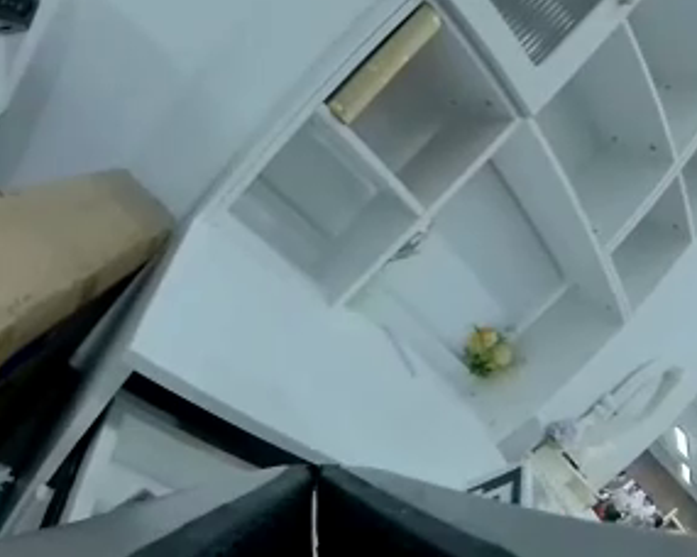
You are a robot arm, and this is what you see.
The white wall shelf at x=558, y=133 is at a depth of 948 mm.
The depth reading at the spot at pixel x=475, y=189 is 975 mm.
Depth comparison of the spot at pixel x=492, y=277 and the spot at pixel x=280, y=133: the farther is the spot at pixel x=492, y=277.
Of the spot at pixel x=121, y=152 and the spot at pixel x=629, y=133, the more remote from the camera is the spot at pixel x=629, y=133.
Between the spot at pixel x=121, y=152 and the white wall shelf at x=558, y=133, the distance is 1135 mm.
